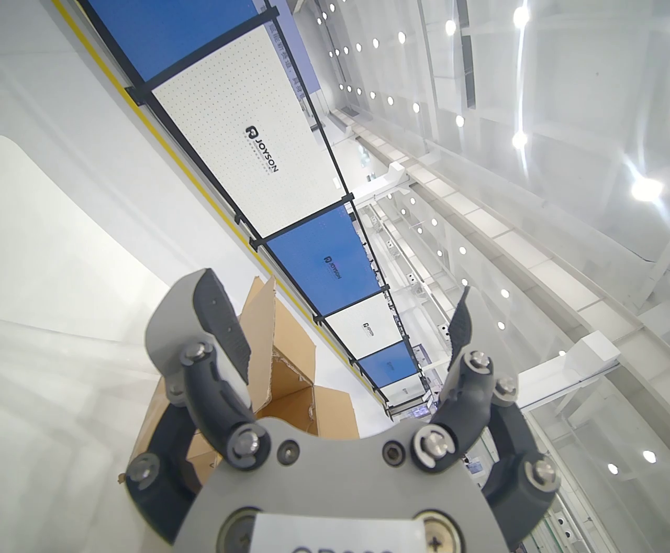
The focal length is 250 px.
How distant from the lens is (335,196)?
2499mm

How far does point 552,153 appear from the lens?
222.90 inches

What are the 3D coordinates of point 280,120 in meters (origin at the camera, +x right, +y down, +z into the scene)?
(-0.505, -1.286, 2.013)

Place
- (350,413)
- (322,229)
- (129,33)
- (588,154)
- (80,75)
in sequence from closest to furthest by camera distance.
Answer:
(350,413)
(80,75)
(129,33)
(322,229)
(588,154)

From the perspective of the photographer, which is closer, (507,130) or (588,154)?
(588,154)

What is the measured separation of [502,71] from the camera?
5.665m

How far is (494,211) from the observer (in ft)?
25.790

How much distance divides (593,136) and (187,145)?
23.923 feet

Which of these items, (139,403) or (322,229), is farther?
(322,229)

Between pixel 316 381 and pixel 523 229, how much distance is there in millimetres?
7682

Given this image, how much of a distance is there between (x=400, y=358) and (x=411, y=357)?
0.238 meters

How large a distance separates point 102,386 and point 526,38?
8262mm

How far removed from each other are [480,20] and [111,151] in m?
8.230

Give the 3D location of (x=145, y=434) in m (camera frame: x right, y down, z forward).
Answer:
(-0.306, 0.246, 0.369)

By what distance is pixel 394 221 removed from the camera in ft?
33.485

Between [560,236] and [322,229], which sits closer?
[322,229]

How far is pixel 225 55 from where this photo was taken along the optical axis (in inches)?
66.82

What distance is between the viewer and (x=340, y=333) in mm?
3884

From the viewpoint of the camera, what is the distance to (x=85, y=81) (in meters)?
1.296

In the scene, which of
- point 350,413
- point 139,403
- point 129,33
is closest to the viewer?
point 139,403

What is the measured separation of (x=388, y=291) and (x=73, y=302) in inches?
130.22

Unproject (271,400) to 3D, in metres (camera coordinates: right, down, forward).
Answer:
(-0.189, 0.333, 0.664)

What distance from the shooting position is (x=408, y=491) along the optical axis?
65 millimetres
